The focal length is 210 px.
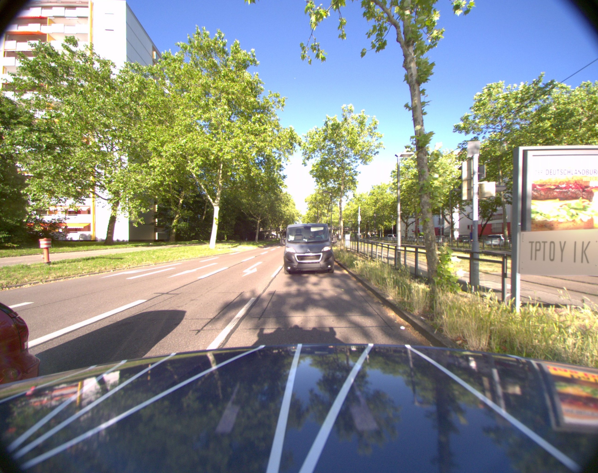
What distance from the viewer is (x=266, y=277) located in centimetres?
908

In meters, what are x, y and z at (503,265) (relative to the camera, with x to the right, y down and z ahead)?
(3.39, 0.44, 3.49)

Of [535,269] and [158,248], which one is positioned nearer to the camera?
[535,269]

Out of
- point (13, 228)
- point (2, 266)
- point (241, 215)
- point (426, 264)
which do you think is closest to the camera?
point (426, 264)

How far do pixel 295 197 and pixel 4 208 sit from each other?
6845 centimetres

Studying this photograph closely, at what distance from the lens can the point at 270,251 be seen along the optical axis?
81.5 feet

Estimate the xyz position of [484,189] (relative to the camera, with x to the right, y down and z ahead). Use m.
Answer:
(4.78, -1.27, 5.44)

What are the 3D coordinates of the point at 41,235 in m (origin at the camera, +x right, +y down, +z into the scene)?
(-20.83, -0.24, 16.89)

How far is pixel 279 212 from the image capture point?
5299 centimetres

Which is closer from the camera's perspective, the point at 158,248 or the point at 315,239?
the point at 315,239

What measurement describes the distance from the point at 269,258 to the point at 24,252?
1558 cm

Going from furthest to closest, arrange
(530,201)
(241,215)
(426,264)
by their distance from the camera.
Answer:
(241,215) → (426,264) → (530,201)

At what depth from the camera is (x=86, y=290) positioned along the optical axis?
740 centimetres

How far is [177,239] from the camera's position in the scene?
35.3 m

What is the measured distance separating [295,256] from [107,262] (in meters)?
11.5

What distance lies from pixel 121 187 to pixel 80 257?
5.40 meters

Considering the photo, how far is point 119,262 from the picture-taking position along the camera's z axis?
12.3 m

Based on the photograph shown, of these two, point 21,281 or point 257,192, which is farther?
point 257,192

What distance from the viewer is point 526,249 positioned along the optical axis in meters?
3.18

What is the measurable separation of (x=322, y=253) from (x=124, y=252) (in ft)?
55.1

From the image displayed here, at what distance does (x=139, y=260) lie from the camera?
43.7ft

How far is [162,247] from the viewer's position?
21.5 m

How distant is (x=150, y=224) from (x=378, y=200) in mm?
39950
